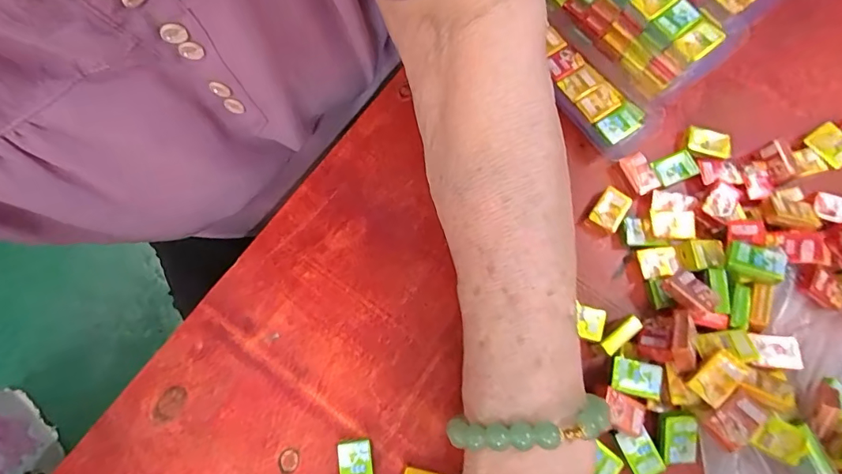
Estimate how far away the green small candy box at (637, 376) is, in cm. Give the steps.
Edge pixels: (611, 372), (662, 385)
Real span ≈ 2.8 cm
Apparent span = √((662 − 611)² + (385 − 372)²) = 53 px
Focal length ≈ 450 px
Distance = focal length × real span / apparent span = 450 × 2.8 / 53 = 23.8 cm
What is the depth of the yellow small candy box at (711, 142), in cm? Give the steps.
Edge pixels: (684, 138), (731, 148)
Real span ≈ 3.0 cm
Apparent span = √((731 − 684)² + (148 − 138)²) = 48 px
Distance = focal length × real span / apparent span = 450 × 3.0 / 48 = 28.1 cm
